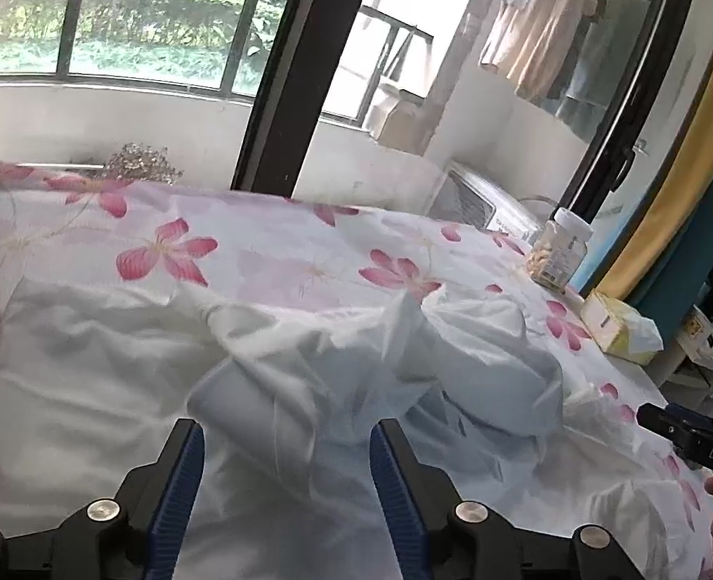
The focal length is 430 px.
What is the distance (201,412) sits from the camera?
0.18 m

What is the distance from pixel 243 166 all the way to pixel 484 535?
1.922ft

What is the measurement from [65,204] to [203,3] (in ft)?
5.31

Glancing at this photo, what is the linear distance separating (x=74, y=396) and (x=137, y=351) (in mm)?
55

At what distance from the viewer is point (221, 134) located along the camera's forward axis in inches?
69.35

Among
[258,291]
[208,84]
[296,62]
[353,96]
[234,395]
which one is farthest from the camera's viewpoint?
[353,96]

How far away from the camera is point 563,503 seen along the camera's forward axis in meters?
0.28

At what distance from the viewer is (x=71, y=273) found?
270 millimetres

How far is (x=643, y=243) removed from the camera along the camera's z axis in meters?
0.89

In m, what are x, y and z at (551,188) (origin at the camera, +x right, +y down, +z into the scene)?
(1.066, -0.546, 2.143)

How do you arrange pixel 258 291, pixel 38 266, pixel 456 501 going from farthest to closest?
pixel 258 291
pixel 38 266
pixel 456 501

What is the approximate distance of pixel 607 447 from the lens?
351mm

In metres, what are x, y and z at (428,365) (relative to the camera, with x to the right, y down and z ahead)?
(0.046, 0.047, 0.269)

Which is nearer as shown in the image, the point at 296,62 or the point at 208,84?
the point at 296,62

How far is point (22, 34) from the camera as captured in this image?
3.676 ft

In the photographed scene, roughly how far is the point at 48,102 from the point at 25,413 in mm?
1708

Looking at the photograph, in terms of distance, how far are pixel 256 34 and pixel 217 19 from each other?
19.0 cm

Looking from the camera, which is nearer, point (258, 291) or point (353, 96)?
point (258, 291)

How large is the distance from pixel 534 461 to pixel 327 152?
78.07 inches

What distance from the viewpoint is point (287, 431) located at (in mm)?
176

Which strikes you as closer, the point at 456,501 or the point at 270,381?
the point at 456,501

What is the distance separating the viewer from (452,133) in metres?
2.26

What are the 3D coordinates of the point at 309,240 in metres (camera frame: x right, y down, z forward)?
(-0.048, -0.052, 0.450)
